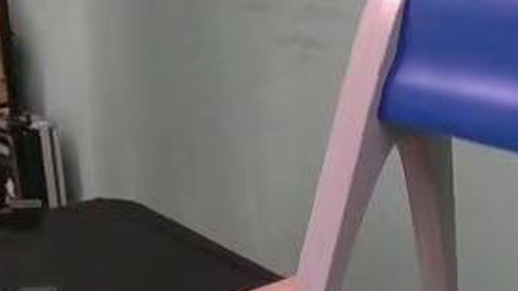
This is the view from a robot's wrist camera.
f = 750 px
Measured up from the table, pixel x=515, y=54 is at 0.242 metres.
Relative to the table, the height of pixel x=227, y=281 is 0.000 metres.
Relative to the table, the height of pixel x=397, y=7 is 0.256 metres.
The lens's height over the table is 0.284 metres.
